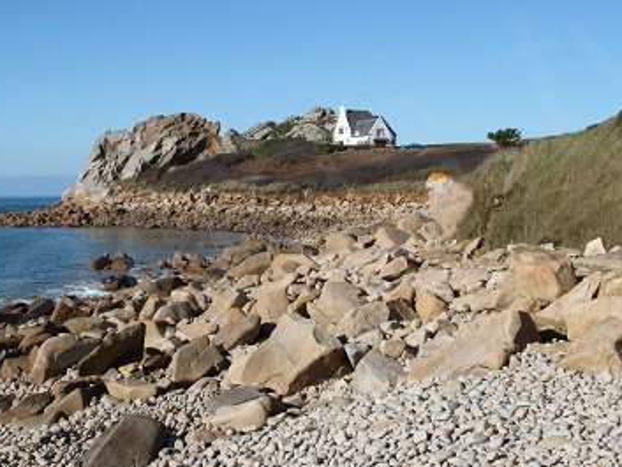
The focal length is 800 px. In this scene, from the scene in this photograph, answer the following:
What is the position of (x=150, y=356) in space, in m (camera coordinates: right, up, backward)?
(-2.16, -1.66, -10.72)

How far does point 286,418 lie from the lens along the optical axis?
795 cm

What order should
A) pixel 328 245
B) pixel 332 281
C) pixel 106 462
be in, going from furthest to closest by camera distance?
pixel 328 245
pixel 332 281
pixel 106 462

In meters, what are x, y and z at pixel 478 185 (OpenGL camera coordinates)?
(3.46, 0.99, -16.79)

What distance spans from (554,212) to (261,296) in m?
5.75

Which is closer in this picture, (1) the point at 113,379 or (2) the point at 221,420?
(2) the point at 221,420

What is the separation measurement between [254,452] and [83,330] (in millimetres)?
7287

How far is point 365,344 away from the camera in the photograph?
9.59 metres

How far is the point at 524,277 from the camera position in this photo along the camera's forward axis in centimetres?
1000

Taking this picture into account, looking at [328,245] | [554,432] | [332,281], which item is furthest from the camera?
[328,245]

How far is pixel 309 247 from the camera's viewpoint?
23193 millimetres

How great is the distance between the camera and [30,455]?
25.8ft

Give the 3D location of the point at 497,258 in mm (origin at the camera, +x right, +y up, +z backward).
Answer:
(3069, -405, -13361)

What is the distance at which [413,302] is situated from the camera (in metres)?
11.2

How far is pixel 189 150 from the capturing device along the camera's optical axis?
70.3 m

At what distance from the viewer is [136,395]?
30.8 ft

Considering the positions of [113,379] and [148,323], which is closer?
[113,379]

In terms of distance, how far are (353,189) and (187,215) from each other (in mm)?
10010

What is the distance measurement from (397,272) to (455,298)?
2360 millimetres

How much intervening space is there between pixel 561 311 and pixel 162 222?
38456 mm

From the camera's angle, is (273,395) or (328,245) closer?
(273,395)

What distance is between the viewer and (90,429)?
8447mm

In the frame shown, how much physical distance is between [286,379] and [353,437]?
6.59 ft
